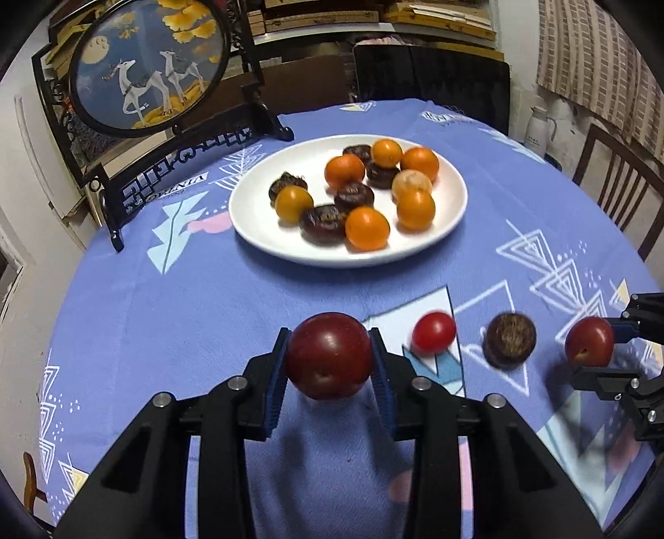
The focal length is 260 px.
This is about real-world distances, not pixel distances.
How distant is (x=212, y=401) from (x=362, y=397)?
0.350ft

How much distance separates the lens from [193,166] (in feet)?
1.359

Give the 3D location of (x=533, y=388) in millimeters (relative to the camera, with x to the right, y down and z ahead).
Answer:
(146, 83, 124)

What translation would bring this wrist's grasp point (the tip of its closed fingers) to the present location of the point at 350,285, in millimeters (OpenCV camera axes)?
(18, -24, 76)

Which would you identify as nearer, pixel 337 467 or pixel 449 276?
pixel 337 467

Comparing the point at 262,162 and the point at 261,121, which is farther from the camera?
the point at 261,121

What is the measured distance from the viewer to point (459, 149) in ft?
1.135

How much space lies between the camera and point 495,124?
1.163 metres

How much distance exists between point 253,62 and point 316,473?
23.90 inches

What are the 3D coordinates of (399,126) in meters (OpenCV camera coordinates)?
(0.139, -0.286, 0.427)

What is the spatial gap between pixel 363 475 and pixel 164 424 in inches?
4.66

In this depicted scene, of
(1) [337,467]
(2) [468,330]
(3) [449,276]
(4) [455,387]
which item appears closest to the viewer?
(1) [337,467]

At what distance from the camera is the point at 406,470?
4.40 inches

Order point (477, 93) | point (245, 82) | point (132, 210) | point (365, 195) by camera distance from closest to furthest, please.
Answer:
point (365, 195) → point (132, 210) → point (245, 82) → point (477, 93)

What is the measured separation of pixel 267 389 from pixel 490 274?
8.03 inches

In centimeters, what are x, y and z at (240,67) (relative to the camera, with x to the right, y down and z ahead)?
(-40.3, -94.5, 83.7)

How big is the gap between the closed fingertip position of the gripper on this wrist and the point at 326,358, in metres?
0.040

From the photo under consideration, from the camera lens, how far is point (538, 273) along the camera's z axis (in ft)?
0.604

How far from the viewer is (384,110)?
52.1 centimetres

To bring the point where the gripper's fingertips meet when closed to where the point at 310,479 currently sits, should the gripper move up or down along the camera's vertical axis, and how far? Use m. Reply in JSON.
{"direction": "down", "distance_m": 0.089}

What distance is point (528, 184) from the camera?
10.67 inches

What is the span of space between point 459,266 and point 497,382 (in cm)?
10.6

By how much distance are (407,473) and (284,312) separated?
0.148 m

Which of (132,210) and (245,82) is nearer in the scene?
(132,210)

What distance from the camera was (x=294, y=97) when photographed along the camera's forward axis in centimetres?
96.5

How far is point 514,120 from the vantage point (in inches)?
39.47

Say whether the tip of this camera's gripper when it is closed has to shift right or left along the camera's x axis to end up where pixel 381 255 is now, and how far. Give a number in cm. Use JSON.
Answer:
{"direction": "right", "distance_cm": 3.7}
